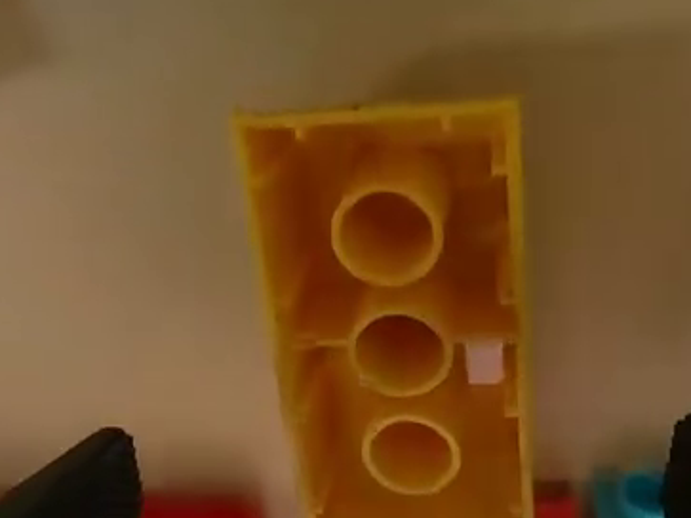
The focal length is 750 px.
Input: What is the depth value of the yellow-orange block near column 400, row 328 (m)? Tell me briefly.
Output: Roughly 0.102 meters.
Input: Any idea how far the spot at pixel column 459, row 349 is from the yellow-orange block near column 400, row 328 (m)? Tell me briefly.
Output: Roughly 0.008 meters in a straight line.
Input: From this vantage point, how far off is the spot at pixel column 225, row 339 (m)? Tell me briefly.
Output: Roughly 0.129 meters.
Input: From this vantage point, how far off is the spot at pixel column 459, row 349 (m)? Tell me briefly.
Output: About 0.101 meters from the camera.
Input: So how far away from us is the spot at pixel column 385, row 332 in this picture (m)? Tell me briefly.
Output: 0.101 meters, roughly.
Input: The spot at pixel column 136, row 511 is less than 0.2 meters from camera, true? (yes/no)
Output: yes
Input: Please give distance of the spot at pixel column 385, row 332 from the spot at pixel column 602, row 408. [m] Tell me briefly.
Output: Close to 0.044 meters.
